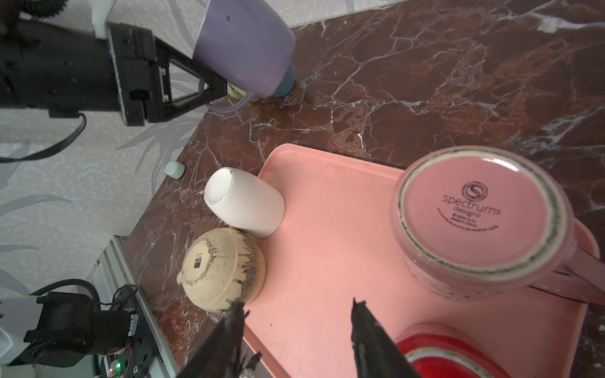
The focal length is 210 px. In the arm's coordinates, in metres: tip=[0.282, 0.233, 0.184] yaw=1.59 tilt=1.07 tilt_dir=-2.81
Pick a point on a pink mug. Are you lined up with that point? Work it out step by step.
Pink mug: at (488, 232)
Where the gripper would land if lowered straight down: (377, 318)
Gap right in the image ≈ 0.090 m
Gap up in the image ≈ 0.036 m
Image right, in the arm's axes = (cos(yaw), sin(yaw)) = (cos(1.59), sin(1.59)) = (-0.019, 1.000)
Image up, in the arm's axes = (-sin(yaw), cos(yaw)) = (-1.000, -0.019)
Move = gap right * image right + gap up * image up = 0.090 * (-0.019, 1.000) + 0.036 * (-1.000, -0.019) = (-0.038, 0.089) m
New position = tip + move = (0.282, 0.233) + (-0.038, 0.089) = (0.244, 0.322) m
Length of the move = sqrt((-0.038)^2 + 0.089^2) = 0.097 m
Lined up (within 0.02 m)? 0.097 >= 0.02, so no
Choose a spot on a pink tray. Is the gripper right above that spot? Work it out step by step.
Pink tray: at (332, 252)
Where the gripper would land if lowered straight down: (377, 318)
Gap right in the image ≈ -0.043 m
Gap up in the image ≈ 0.069 m
Image right, in the arm's axes = (cos(yaw), sin(yaw)) = (cos(1.59), sin(1.59)) = (-0.019, 1.000)
Image up, in the arm's axes = (-sin(yaw), cos(yaw)) = (-1.000, -0.019)
Move = gap right * image right + gap up * image up = -0.043 * (-0.019, 1.000) + 0.069 * (-1.000, -0.019) = (-0.068, -0.044) m
New position = tip + move = (0.282, 0.233) + (-0.068, -0.044) = (0.214, 0.189) m
Length of the move = sqrt((-0.068)^2 + (-0.044)^2) = 0.081 m
Lined up (within 0.02 m)? 0.081 >= 0.02, so no
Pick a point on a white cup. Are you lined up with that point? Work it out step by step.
White cup: at (242, 200)
Where the gripper would land if lowered straight down: (377, 318)
Gap right in the image ≈ -0.130 m
Gap up in the image ≈ 0.124 m
Image right, in the arm's axes = (cos(yaw), sin(yaw)) = (cos(1.59), sin(1.59)) = (-0.019, 1.000)
Image up, in the arm's axes = (-sin(yaw), cos(yaw)) = (-1.000, -0.019)
Move = gap right * image right + gap up * image up = -0.130 * (-0.019, 1.000) + 0.124 * (-1.000, -0.019) = (-0.122, -0.132) m
New position = tip + move = (0.282, 0.233) + (-0.122, -0.132) = (0.160, 0.101) m
Length of the move = sqrt((-0.122)^2 + (-0.132)^2) = 0.180 m
Lined up (within 0.02 m)? 0.180 >= 0.02, so no
